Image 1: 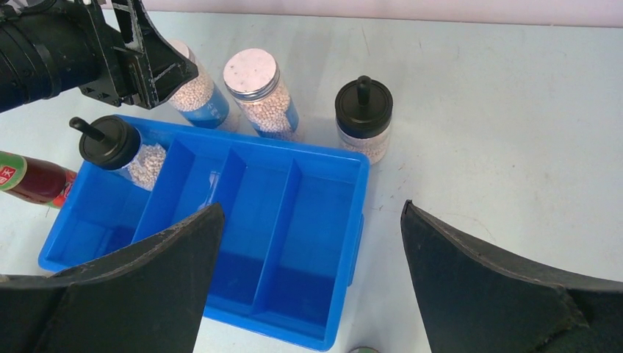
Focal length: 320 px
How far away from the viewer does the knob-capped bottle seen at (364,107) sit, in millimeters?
About 330 mm.
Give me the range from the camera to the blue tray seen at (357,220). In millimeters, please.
Somewhere near 319 mm.
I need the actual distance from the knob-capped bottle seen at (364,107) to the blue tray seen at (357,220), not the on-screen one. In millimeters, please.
Somewhere around 118 mm.
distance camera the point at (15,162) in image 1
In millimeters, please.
Approximately 340 mm.
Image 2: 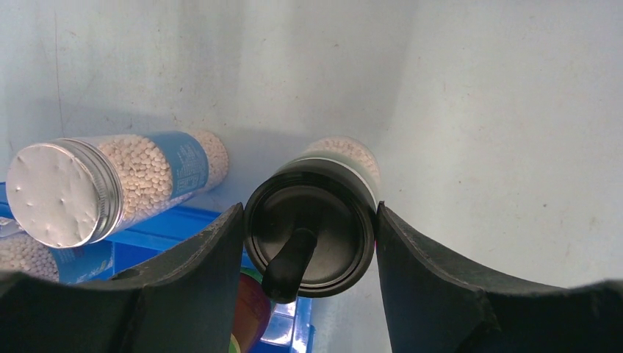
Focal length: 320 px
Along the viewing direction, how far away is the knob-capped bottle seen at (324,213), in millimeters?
The camera is 136 mm from the knob-capped bottle seen at (324,213).
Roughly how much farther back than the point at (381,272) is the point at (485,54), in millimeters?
The point at (485,54) sits 124 mm further back.
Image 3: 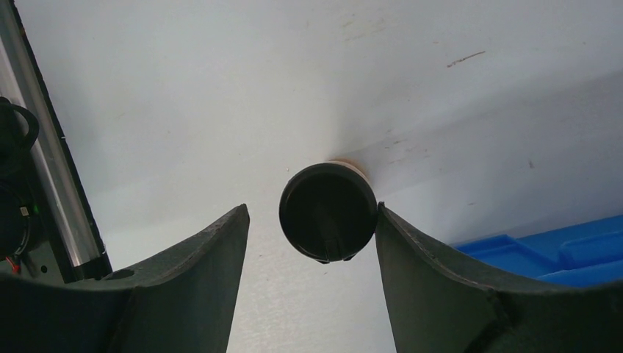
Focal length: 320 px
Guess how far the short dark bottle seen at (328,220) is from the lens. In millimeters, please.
I'd estimate 129 mm.
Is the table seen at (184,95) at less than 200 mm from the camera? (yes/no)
no
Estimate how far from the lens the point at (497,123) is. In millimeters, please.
Depth: 212 mm.
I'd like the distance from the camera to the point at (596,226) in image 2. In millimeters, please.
Roughly 256 mm.
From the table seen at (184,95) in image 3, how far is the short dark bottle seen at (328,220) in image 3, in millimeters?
About 176 mm.
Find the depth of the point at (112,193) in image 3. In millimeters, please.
It's roughly 261 mm from the lens.
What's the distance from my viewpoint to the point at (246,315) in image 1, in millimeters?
About 316 mm.
